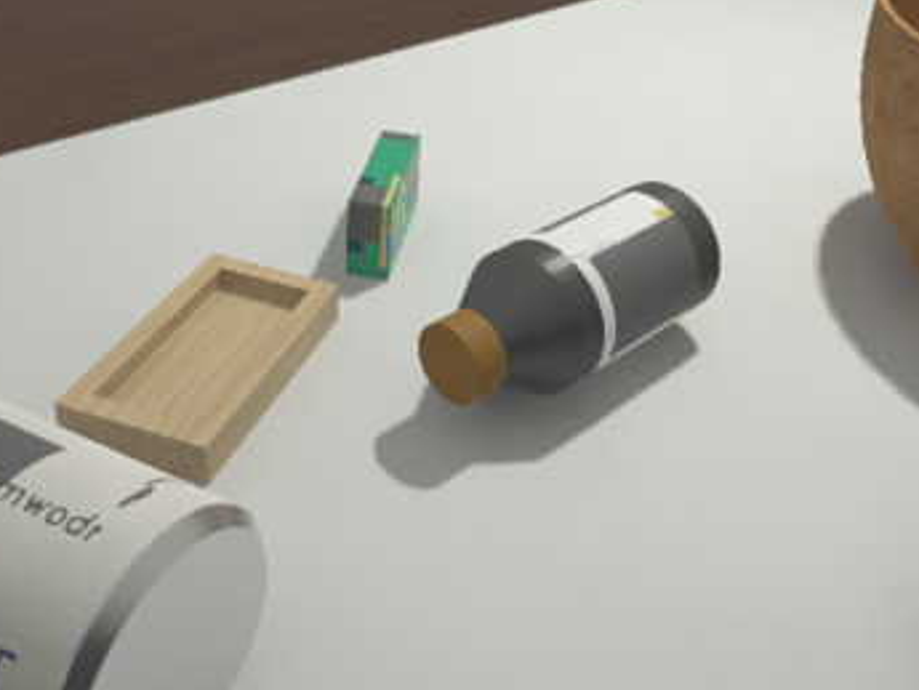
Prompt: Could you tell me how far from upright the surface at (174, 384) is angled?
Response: Approx. 90°

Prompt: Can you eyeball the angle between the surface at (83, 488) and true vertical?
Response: Approx. 80°

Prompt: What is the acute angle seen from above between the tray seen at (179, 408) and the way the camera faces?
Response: Approx. 16°

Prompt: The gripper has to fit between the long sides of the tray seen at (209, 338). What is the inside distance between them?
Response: Approx. 3.8cm

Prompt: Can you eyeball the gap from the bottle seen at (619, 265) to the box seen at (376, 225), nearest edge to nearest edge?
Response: Approx. 5.3cm

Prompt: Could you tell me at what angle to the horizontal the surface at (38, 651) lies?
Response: Approx. 44°

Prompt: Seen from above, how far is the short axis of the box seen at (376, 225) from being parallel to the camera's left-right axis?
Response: Approx. 5°

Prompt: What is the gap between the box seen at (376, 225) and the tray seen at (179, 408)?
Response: Approx. 2.9cm

